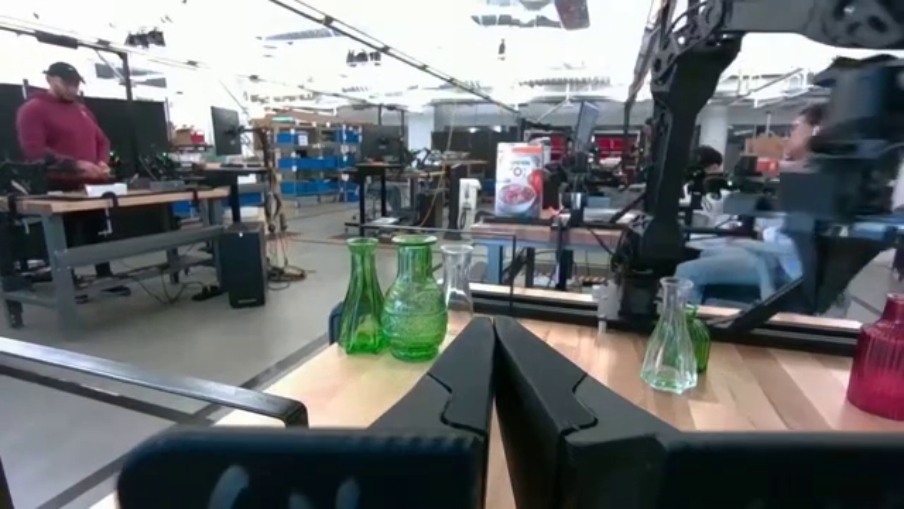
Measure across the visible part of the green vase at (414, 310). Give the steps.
Actual size ~ 13.9 cm
Opposite edges: (414, 235), (414, 361)
Size in pixels = 361 - 235 = 126 px
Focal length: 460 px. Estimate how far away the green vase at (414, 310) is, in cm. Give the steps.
Depth = focal length * actual size / size in pixels = 460 * 13.9 / 126 = 50.7 cm
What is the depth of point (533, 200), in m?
2.016
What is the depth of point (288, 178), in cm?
539.1
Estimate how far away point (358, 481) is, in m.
0.036
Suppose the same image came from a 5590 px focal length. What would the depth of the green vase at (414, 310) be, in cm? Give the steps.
Depth = focal length * actual size / size in pixels = 5590 * 13.9 / 126 = 616.7 cm
